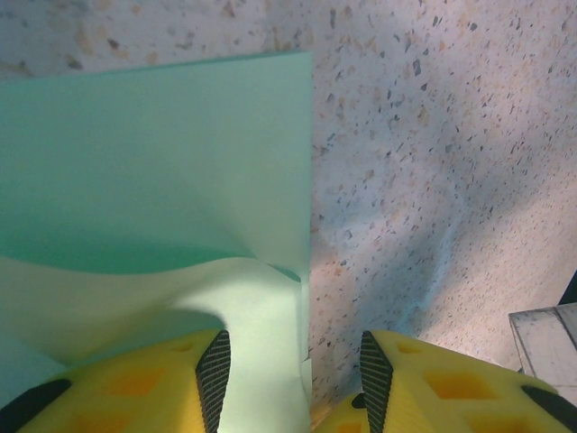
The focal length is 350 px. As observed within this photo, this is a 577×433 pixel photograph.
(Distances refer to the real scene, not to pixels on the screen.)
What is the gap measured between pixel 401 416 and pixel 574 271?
1.806ft

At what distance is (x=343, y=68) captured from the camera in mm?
82

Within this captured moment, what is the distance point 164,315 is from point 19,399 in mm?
28

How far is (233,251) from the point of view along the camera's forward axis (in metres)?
0.083

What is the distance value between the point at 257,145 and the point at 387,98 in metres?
0.043

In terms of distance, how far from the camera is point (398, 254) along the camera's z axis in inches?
5.34

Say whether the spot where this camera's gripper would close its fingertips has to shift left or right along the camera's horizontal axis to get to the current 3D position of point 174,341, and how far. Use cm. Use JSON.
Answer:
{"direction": "left", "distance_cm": 2.7}

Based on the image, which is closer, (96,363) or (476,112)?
(96,363)

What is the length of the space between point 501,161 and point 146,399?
171 millimetres

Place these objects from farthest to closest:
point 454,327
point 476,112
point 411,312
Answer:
point 454,327, point 411,312, point 476,112

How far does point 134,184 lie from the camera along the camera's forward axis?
0.206 ft

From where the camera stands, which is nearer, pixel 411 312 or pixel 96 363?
pixel 96 363

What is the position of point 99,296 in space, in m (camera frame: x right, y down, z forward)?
(-0.036, 0.015, 0.067)

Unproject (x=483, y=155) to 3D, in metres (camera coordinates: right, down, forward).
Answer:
(0.083, -0.026, 0.149)

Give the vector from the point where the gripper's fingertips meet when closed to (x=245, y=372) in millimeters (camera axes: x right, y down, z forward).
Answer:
(-14, 12, 11)

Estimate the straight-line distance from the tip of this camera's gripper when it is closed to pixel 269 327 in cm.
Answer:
1.2

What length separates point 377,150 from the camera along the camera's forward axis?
0.336 feet

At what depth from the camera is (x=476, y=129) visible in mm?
136

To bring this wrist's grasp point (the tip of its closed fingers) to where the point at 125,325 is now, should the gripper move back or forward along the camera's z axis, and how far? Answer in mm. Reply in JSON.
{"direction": "back", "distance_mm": 20}

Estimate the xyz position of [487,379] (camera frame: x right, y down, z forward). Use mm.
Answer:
(36, 30, 63)

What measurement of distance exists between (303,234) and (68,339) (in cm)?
5.8

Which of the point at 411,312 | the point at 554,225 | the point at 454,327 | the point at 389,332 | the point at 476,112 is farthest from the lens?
the point at 554,225

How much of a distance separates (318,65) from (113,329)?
71 millimetres

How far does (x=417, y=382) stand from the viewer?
0.062m

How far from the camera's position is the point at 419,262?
15.0 centimetres

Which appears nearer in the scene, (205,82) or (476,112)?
(205,82)

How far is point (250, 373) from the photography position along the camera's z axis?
106 mm
